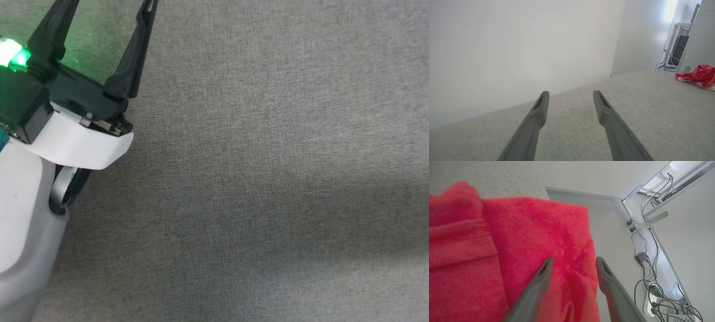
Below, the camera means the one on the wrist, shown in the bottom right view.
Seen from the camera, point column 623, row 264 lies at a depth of 0.688 m.
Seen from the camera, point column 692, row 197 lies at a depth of 0.622 m.
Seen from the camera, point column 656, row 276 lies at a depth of 0.775 m.
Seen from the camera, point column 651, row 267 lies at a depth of 0.795 m.
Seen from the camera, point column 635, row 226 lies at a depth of 0.856 m.
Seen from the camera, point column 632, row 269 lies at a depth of 0.699 m.
